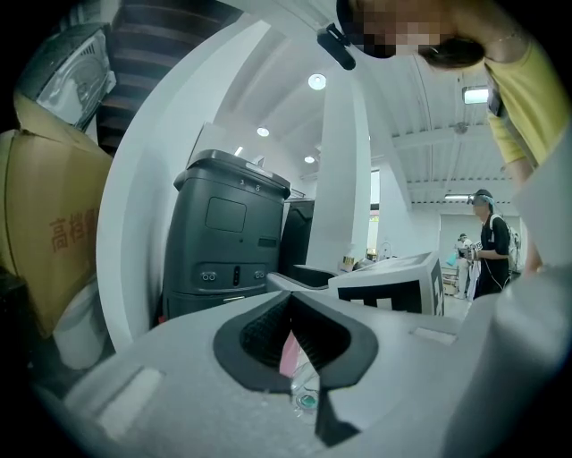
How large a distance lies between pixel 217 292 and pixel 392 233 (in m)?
5.987

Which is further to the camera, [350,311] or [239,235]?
[239,235]

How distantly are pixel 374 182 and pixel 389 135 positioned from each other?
14.764ft

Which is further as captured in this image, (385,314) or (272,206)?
(272,206)

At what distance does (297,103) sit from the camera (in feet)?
12.678

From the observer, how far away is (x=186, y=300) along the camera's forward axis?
425mm

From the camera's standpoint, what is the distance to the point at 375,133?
1490mm

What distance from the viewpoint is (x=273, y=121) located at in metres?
4.815

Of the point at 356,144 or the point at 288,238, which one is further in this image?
the point at 288,238

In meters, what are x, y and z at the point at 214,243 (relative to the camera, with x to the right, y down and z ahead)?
(-0.285, 0.065, 0.483)

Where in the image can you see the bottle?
(290, 355)

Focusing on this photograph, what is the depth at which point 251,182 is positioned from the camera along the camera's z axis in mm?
574

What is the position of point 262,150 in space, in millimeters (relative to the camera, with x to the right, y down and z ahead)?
(-1180, -3540, 5734)

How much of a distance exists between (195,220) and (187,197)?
100mm

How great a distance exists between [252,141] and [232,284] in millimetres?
6435

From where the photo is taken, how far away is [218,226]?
492 millimetres

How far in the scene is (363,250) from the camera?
2.067ft

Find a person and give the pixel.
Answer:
(491,247)

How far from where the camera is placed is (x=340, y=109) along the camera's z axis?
0.660 m
